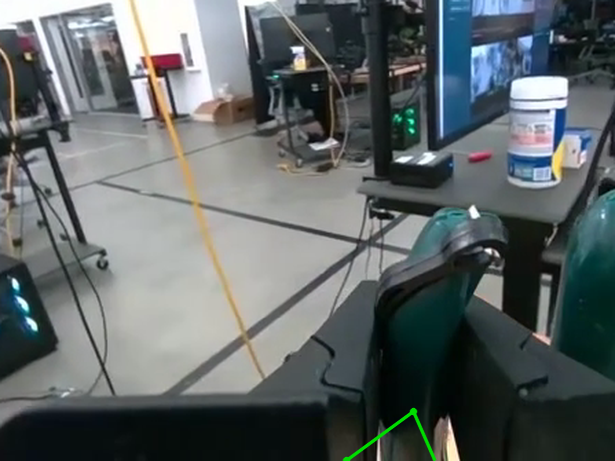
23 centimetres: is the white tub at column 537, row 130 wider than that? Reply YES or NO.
NO

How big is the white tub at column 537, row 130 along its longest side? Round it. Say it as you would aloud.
Twenty-three centimetres

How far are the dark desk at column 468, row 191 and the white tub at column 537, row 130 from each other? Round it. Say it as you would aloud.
Nineteen centimetres

